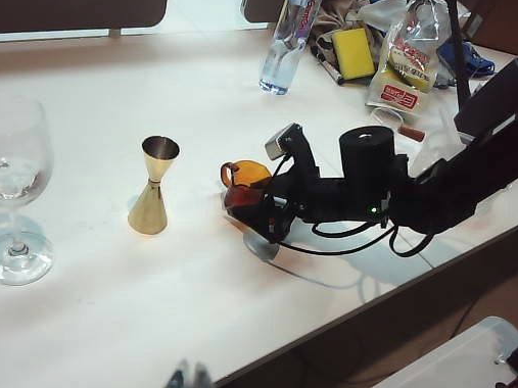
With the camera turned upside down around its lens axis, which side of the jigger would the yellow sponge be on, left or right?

left

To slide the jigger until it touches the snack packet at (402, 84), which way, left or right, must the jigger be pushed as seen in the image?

right

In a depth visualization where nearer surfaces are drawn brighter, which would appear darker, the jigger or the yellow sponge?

the yellow sponge

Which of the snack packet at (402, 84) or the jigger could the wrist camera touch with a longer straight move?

the snack packet

